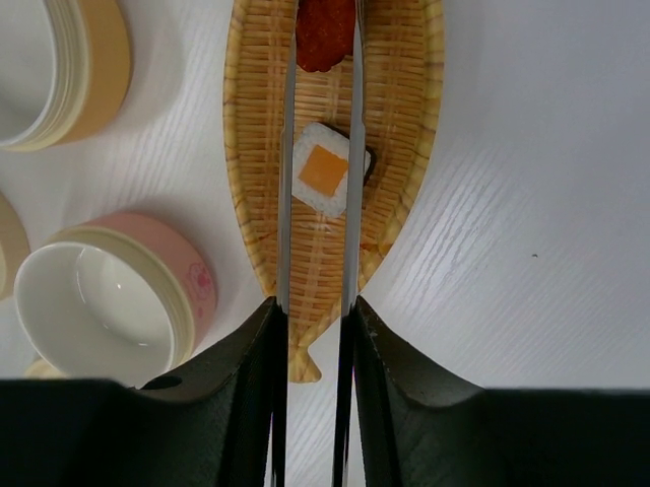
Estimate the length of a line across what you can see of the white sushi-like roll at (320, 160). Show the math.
Physical size ~ 4.4 cm
Opposite edges: (318, 210), (323, 125)
Apparent size = sqrt((323 - 318)**2 + (210 - 125)**2) = 85 px
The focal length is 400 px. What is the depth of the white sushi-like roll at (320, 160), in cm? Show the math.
Distance = focal length * physical size / apparent size = 400 * 4.4 / 85 = 20.7 cm
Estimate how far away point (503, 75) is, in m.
0.202
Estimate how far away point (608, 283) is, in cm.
23.0
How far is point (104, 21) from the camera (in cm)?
20.5
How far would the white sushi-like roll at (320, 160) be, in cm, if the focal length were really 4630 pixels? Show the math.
Distance = focal length * physical size / apparent size = 4630 * 4.4 / 85 = 239.7 cm
